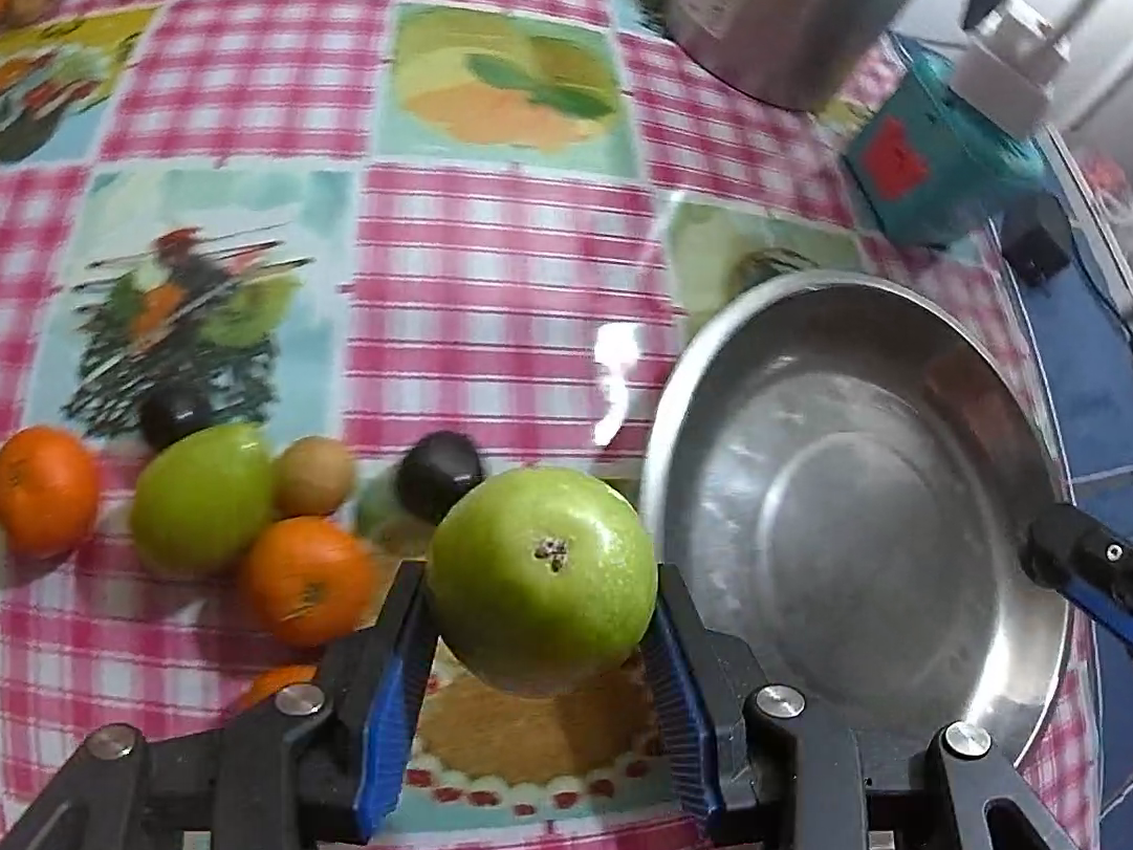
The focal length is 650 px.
To drag the steel basin seen at (x=854, y=509) toward the middle of the image, which side of it do you hold, left or right?
A: left
B: right
A
Would the left arm have the shorter reach to the green pear-shaped fruit seen at (x=201, y=498), if arms stood at the photo's left and right edges?
A: yes
B: no
A
Looking from the camera, on which side of the orange seen at (x=309, y=578) would you find the green apple, right or left?
A: right
B: left
A
Which way, left or right in the camera's view, would the green apple move if kicked on the side turned away from the small brown fruit seen at (x=312, y=475)?
A: left
B: right
A
If the camera rolled a full turn around its lens axis, which side of the image would the orange seen at (x=309, y=578) be on, right or left?
A: right
B: left
B
